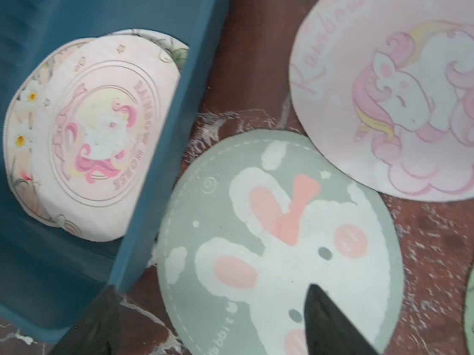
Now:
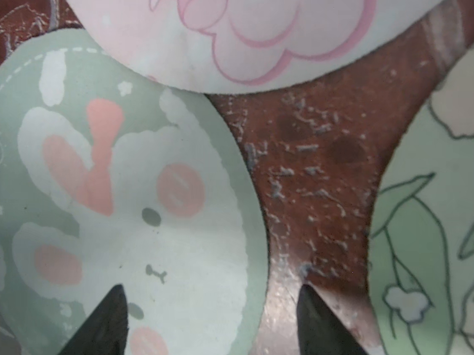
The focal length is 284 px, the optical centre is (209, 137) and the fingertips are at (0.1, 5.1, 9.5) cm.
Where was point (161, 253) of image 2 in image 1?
[327, 278]
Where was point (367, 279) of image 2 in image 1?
[463, 316]
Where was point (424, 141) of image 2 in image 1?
out of view
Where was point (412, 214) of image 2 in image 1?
out of view
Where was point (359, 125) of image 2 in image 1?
[463, 230]
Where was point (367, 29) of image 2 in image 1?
[472, 187]
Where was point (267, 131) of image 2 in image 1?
[410, 221]
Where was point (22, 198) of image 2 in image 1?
[220, 220]
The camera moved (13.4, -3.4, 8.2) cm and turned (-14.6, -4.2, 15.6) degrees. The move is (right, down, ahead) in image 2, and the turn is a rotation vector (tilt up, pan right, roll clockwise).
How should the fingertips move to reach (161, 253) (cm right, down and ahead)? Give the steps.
Match in image 1: (327, 278)
Lens distortion: small
With the camera's turn undone = (327, 278) rotated by (14.6, 4.2, -15.6) degrees = (365, 164)
Shift in x = 365 - 161 = 204 px
Pixels from centre = 365 - 209 = 156 px
Depth = (focal length * move right - pixels from centre * move ahead) / shift = (284 * 13.4 - 156 * 8.2) / 204 = (3805.6 - 1279.2) / 204 = 2526.4 / 204 = 12.4 cm
Right of the camera ~ -2.1 cm
Down from the camera ~ 4.7 cm
From the fingertips = (right, down, depth) - fingertips = (-2.1, 4.7, 12.4) - (0.1, 5.1, 9.5) = (-2.2, -0.4, 2.9) cm
Between the fingers? no
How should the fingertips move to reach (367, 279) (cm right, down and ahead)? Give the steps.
Match in image 1: (463, 316)
Lens distortion: small
With the camera's turn undone = (463, 316) rotated by (14.6, 4.2, -15.6) degrees = (507, 165)
Shift in x = 507 - 367 = 140 px
Pixels from centre = 507 - 209 = 298 px
Depth = (focal length * move right - pixels from centre * move ahead) / shift = (284 * 13.4 - 298 * 8.2) / 140 = (3805.6 - 2443.6) / 140 = 1362 / 140 = 9.7 cm
Right of the camera ~ 5.4 cm
Down from the camera ~ 4.6 cm
From the fingertips = (right, down, depth) - fingertips = (5.4, 4.6, 9.7) - (0.1, 5.1, 9.5) = (5.3, -0.5, 0.2) cm
Between the fingers? no
